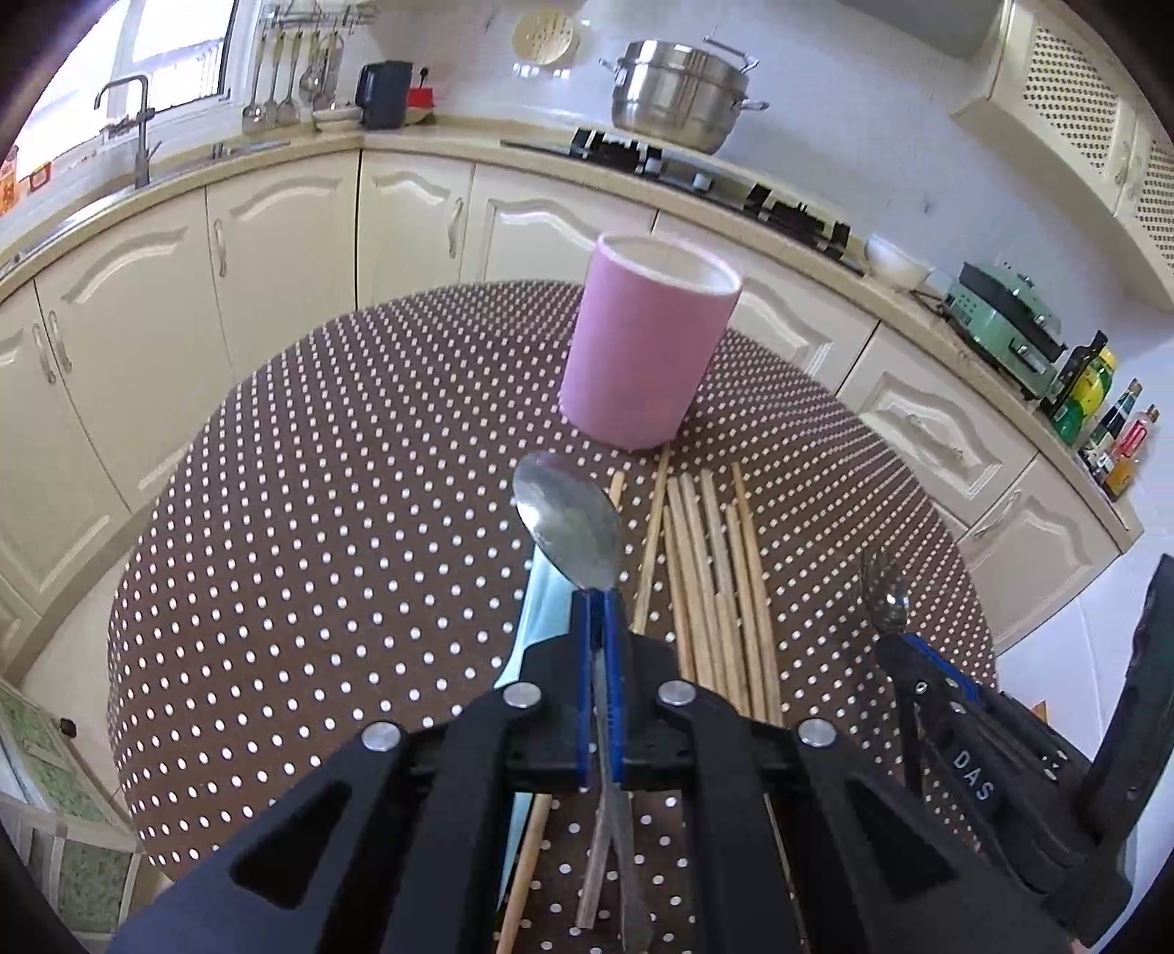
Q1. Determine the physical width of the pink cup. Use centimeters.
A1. 7.6cm

